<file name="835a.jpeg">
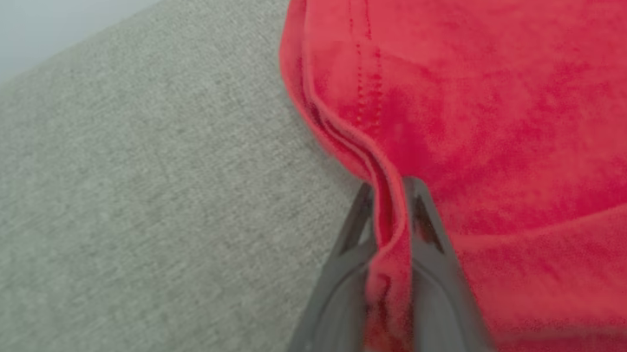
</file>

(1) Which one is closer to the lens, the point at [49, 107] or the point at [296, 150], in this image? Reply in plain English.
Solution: Closer: the point at [296, 150]
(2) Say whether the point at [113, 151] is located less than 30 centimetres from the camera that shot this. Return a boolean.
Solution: true
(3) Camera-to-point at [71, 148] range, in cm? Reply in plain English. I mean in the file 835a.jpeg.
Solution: It's roughly 12.8 centimetres from the lens.
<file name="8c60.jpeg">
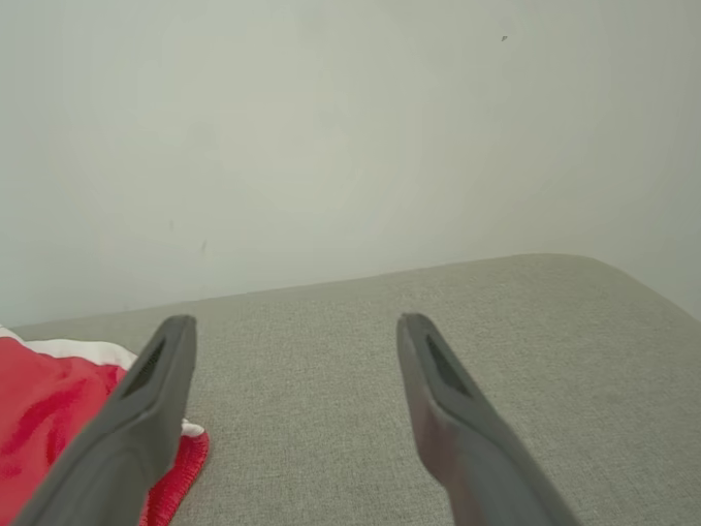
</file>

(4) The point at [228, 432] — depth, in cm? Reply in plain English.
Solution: Its depth is about 29.6 centimetres.
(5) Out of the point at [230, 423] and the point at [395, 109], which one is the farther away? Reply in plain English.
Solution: The farther one is the point at [395, 109].
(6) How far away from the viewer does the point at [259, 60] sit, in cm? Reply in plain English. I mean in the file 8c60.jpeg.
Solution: Estimated at 53.8 centimetres.
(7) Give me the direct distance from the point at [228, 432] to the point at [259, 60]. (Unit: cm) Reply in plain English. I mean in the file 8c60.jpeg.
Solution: It's about 40.0 centimetres.
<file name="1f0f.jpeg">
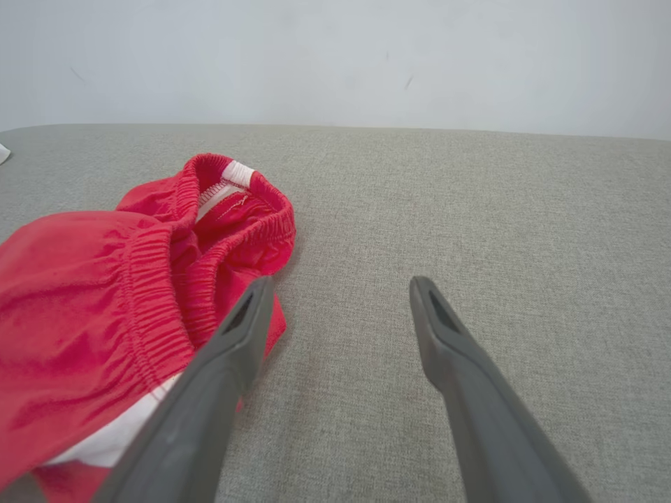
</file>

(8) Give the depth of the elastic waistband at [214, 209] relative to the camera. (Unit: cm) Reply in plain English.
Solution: 22.0 centimetres, roughly.
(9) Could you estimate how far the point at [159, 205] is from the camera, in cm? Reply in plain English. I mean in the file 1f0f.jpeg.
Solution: Depth: 20.6 centimetres.
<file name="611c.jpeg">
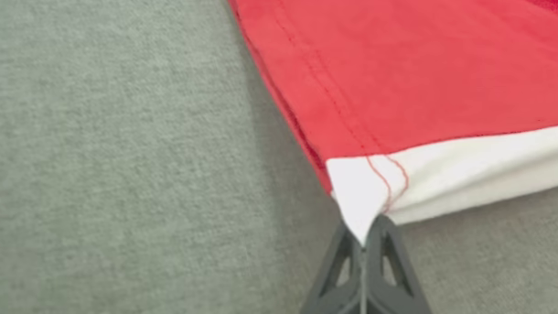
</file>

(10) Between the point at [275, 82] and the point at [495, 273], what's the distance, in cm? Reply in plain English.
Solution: Close to 9.4 centimetres.
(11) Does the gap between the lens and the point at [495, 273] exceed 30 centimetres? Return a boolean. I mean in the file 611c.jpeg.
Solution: false
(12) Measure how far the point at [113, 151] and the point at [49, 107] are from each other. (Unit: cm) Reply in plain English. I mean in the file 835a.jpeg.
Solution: Best guess: 3.9 centimetres.
